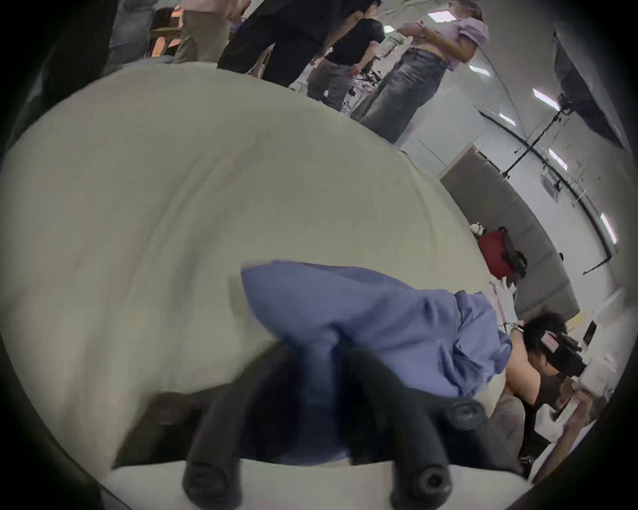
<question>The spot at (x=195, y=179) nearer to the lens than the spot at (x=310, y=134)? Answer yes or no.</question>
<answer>yes</answer>
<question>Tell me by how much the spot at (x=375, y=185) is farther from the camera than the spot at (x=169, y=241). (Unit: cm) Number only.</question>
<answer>22.5</answer>
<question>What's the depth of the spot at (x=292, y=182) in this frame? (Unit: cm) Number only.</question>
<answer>20.7</answer>
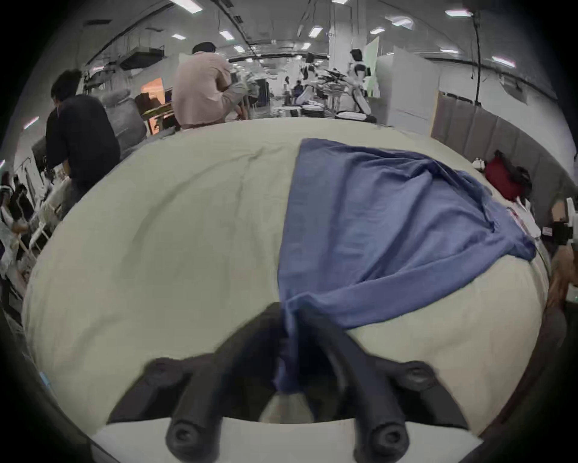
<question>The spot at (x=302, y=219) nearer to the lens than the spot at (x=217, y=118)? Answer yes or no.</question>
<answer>yes</answer>
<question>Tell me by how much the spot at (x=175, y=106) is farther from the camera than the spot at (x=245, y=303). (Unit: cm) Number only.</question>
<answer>70.2</answer>
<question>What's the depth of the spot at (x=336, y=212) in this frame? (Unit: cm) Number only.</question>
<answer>19.2</answer>
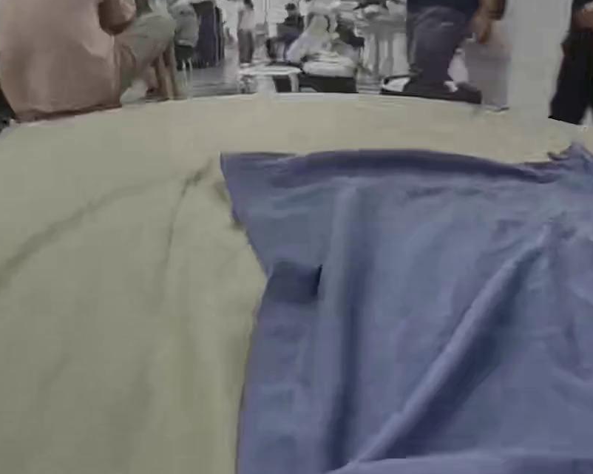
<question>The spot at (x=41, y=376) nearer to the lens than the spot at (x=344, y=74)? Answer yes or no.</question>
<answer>yes</answer>
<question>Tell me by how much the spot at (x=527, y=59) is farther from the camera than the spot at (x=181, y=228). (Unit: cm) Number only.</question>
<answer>245.8</answer>
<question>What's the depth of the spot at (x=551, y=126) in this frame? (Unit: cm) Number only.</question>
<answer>95.0</answer>
